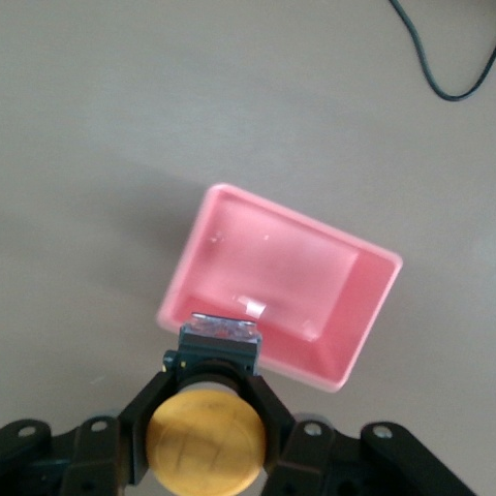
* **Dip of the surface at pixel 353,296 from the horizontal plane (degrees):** 86
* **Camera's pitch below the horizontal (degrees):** 81
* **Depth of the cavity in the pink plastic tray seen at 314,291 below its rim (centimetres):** 6.7
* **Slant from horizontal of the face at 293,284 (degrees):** 0
